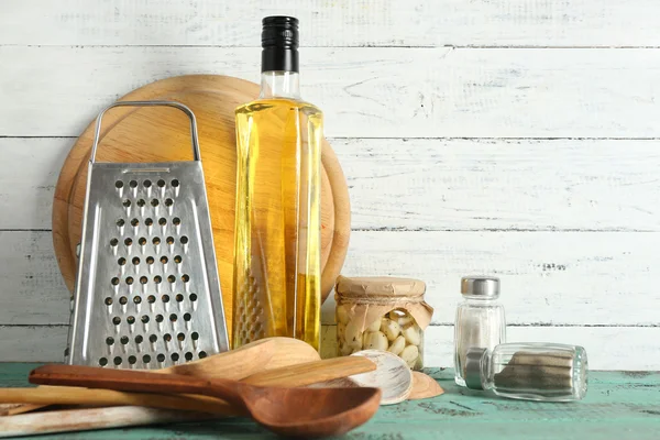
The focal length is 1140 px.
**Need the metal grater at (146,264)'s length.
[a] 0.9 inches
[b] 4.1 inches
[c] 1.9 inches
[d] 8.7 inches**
[d]

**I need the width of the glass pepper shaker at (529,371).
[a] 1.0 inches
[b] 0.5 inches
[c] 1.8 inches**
[c]

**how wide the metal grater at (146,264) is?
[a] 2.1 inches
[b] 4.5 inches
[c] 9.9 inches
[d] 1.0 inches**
[b]

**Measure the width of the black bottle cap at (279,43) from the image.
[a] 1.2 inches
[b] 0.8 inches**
[a]

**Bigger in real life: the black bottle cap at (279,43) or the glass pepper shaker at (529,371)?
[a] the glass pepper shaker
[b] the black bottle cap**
[a]

